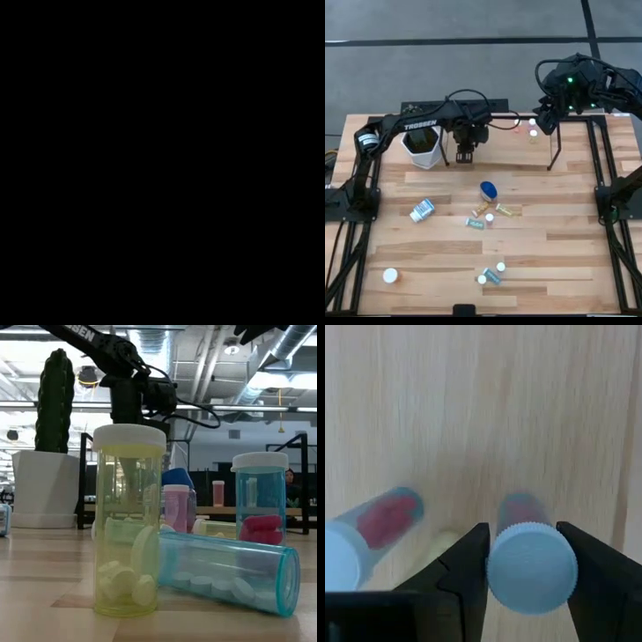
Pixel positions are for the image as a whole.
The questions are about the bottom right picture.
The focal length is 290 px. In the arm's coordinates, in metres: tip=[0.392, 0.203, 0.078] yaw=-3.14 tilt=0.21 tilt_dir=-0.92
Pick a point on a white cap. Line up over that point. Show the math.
White cap: pixel (502, 576)
Going straight down, the gripper lands at: (522, 535)
Error right in the picture ≈ -0.004 m
Error up in the picture ≈ 0.000 m
Picture right, in the arm's axes = (cos(yaw), sin(yaw)) = (cos(-3.14), sin(-3.14)) = (-1.000, -0.002)
Picture up, in the arm's axes = (-sin(yaw), cos(yaw)) = (0.002, -1.000)
Move = error right × picture right + error up × picture up = -0.004 × (-1.000, -0.002) + 0.000 × (0.002, -1.000) = (0.004, 0.000) m
Goal = tip + move = (0.392, 0.203) + (0.004, 0.000) = (0.396, 0.203) m
Length of the move = √(0.004² + 0.000²) = 0.004 m
Lined up before the move (within 0.02 m)? 0.004 < 0.02, so yes
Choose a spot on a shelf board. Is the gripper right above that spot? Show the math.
Shelf board: pixel (564, 413)
Going straight down, the gripper lands at: (522, 535)
Error right in the picture ≈ 0.017 m
Error up in the picture ≈ 0.047 m
Picture right, in the arm's axes = (cos(yaw), sin(yaw)) = (cos(-3.14), sin(-3.14)) = (-1.000, -0.002)
Picture up, in the arm's axes = (-sin(yaw), cos(yaw)) = (0.002, -1.000)
Move = error right × picture right + error up × picture up = 0.017 × (-1.000, -0.002) + 0.047 × (0.002, -1.000) = (-0.017, -0.047) m
Goal = tip + move = (0.392, 0.203) + (-0.017, -0.047) = (0.375, 0.156) m
Length of the move = √((-0.017)² + (-0.047)²) = 0.050 m
Lined up (within 0.02 m)? 0.050 ≥ 0.02, so no
